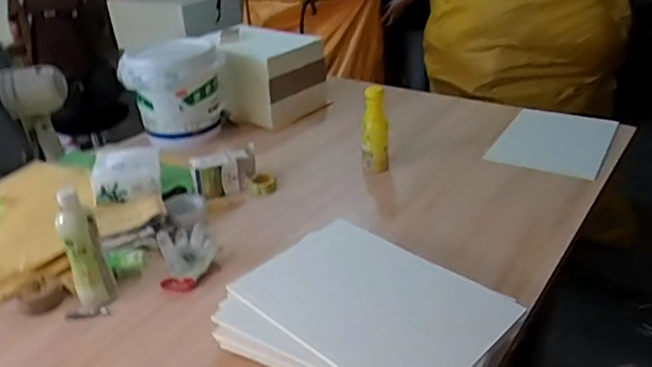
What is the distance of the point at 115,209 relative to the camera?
3.734 ft

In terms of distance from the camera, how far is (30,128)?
54.72 inches

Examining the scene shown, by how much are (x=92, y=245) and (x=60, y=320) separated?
149mm

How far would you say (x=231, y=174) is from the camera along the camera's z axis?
122.7 cm

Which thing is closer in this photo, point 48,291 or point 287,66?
point 48,291

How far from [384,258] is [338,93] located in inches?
34.64

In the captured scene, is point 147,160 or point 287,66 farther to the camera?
point 287,66

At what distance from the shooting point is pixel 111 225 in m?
1.084

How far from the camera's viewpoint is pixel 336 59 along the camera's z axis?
243.5 centimetres

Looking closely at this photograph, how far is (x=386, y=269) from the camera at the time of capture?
0.901 metres

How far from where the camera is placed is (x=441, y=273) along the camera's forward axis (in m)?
0.865

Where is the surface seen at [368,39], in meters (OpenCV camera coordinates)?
(0.187, -0.634, 2.419)

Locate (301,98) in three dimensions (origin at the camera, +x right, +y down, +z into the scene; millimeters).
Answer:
(-74, -262, 1686)

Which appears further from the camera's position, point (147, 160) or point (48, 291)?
point (147, 160)

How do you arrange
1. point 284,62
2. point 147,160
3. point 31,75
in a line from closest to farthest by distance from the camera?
point 147,160
point 31,75
point 284,62

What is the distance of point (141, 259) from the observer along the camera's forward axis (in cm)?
102.2

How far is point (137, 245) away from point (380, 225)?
51.9 centimetres

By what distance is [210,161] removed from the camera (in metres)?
1.217

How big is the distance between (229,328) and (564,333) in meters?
1.397

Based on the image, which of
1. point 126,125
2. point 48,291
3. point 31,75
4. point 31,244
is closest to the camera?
point 48,291

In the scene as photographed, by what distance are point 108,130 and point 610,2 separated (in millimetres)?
2061

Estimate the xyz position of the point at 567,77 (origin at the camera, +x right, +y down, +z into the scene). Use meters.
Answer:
(0.970, -0.426, 2.203)

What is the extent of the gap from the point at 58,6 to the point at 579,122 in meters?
1.946
